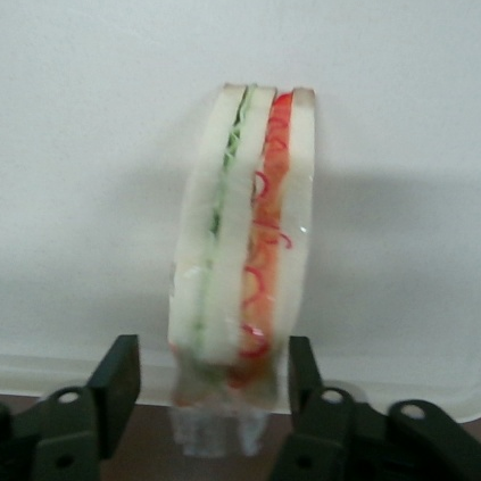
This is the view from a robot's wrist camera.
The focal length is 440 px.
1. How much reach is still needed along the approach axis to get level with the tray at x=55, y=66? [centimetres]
6.8 centimetres
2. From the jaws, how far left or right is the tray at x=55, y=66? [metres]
left 0.081 metres
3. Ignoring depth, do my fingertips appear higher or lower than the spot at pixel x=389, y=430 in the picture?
higher
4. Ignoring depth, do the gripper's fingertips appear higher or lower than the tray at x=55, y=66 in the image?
lower
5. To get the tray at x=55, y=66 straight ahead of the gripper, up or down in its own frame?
up
